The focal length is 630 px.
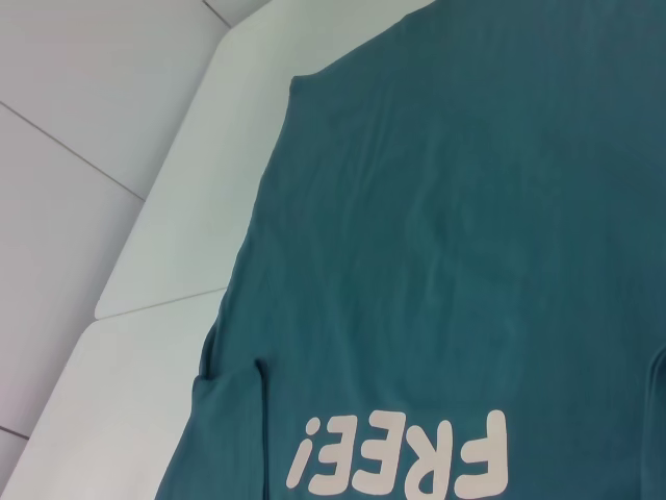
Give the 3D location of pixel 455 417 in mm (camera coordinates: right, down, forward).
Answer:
(70, 99, 381)

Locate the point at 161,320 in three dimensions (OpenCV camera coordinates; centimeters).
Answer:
(-20.5, 7.8, 73.3)

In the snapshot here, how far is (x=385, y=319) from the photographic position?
0.470m

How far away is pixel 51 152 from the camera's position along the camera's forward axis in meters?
0.917

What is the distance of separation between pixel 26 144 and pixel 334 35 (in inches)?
17.99

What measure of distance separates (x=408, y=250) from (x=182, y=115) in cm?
71.7

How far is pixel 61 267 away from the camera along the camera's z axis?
0.909m

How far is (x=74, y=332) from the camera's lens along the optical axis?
2.986 feet

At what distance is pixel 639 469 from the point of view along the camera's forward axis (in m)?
0.295

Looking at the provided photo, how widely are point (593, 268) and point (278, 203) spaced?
0.376 meters

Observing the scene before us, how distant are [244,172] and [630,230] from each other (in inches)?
20.83

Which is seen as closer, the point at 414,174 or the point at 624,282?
the point at 624,282

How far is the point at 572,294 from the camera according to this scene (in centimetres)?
36.9

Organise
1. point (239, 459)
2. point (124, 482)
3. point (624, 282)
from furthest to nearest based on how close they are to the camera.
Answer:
point (124, 482) > point (239, 459) > point (624, 282)

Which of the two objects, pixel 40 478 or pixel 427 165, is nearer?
pixel 427 165

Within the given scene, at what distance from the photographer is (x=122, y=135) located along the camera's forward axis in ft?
3.283

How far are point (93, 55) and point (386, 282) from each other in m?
0.723

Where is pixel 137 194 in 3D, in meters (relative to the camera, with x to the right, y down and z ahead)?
(-0.320, -0.093, 1.008)

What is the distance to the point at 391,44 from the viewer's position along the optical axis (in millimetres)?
696

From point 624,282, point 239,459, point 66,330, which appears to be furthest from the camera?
point 66,330

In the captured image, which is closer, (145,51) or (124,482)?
(124,482)

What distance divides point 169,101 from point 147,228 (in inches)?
10.30

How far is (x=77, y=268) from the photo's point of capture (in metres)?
0.924
